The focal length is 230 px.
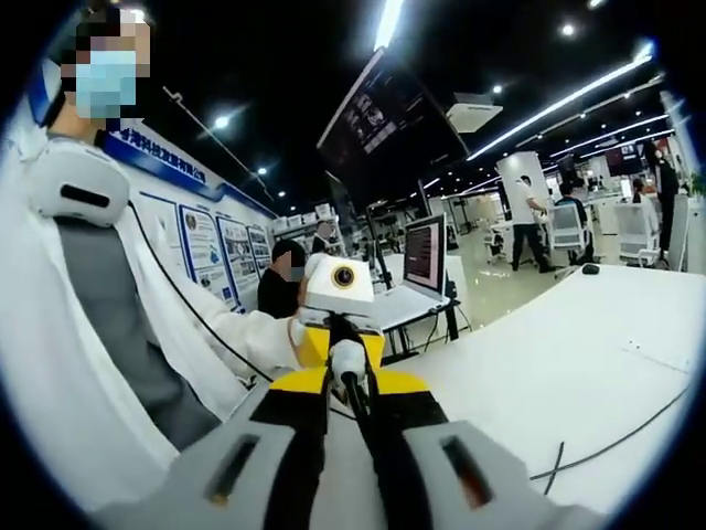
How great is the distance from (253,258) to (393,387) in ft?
11.390

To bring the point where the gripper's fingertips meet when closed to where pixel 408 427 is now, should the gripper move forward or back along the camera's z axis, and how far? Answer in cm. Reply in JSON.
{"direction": "back", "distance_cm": 6.6}

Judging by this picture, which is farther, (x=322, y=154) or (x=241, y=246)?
(x=241, y=246)

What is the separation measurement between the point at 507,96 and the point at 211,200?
438.7 centimetres

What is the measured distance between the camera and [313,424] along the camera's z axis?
63mm

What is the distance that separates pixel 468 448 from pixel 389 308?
0.667 m

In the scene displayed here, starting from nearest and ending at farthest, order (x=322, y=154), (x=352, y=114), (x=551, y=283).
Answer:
(x=352, y=114) → (x=322, y=154) → (x=551, y=283)

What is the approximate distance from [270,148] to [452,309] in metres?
3.319

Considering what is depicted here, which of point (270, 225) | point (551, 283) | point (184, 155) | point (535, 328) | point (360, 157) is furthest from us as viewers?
point (270, 225)

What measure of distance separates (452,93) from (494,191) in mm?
3586

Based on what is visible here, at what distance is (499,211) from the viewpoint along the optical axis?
184.39 inches

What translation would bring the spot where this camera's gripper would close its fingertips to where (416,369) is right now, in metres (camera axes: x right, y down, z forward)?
(0.168, 0.221, 0.441)

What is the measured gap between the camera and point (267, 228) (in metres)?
4.375

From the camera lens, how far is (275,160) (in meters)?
3.376

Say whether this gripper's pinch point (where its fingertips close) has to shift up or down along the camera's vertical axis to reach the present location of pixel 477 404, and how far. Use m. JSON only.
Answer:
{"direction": "down", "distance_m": 0.220}

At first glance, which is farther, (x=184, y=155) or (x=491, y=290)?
(x=491, y=290)

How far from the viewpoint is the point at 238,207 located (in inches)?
123.09

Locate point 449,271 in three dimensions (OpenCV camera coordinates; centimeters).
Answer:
(88.7, 5.6, 200.5)

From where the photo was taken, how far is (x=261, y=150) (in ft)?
9.707

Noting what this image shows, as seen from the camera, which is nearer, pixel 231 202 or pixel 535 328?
pixel 535 328

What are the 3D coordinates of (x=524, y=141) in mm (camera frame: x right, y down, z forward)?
(4209, -3016, 3919)

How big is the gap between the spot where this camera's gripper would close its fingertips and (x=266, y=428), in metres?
0.077

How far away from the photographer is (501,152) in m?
4.604

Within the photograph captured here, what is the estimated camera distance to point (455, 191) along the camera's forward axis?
520.6 cm

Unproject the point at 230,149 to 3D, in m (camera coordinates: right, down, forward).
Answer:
(-1.699, -1.594, 2.598)

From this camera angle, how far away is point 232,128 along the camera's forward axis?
2.206 metres

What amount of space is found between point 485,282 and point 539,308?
2897 millimetres
